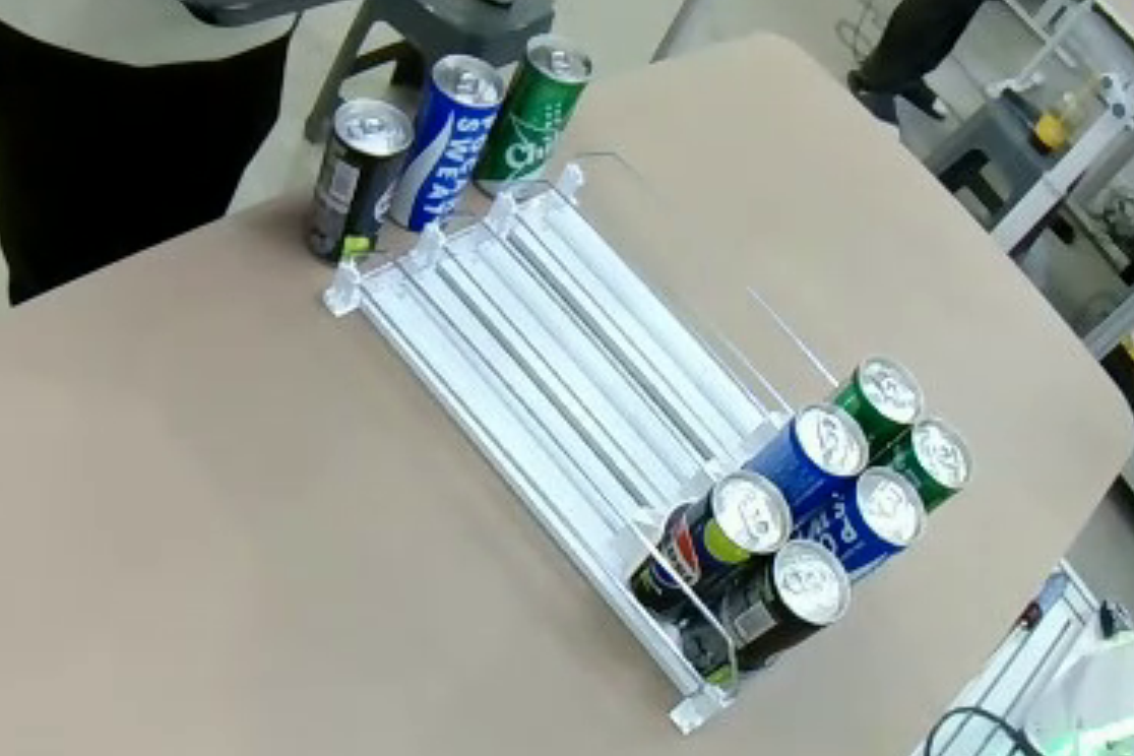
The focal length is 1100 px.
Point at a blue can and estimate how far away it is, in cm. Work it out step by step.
Location: (870, 516)
Edges: (837, 490), (891, 557)
Apparent size = √((891 - 837)² + (557 - 490)²) = 86 px
Real size ≈ 5.1 cm
Depth = focal length · real size / apparent size = 1100 · 5.1 / 86 = 65.2 cm
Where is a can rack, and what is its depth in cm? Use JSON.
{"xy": [592, 391], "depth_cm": 76.9}
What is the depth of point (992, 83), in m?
3.014
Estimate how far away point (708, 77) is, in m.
1.006
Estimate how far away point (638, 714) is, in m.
0.677
